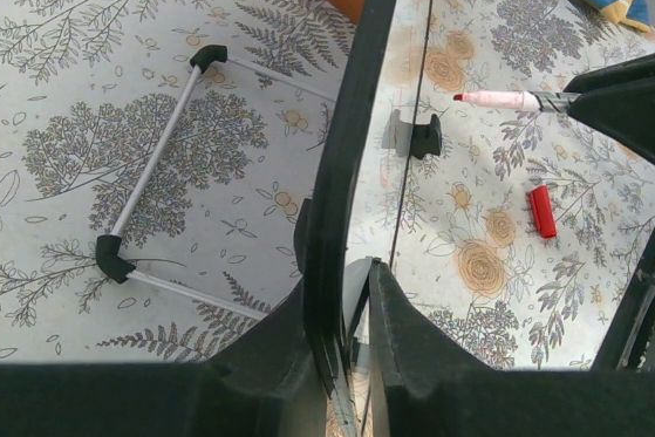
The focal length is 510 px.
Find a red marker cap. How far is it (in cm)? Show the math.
Position in the image: (539, 196)
Opposite edges: (537, 188), (548, 238)
Size in pixels = √((548 − 537)² + (238 − 188)²) = 51 px
True size ≈ 4.0 cm
Depth = focal length × true size / size in pixels = 510 × 4.0 / 51 = 40.0 cm
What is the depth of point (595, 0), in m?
0.543
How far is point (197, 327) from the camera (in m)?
0.251
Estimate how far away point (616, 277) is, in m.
0.405
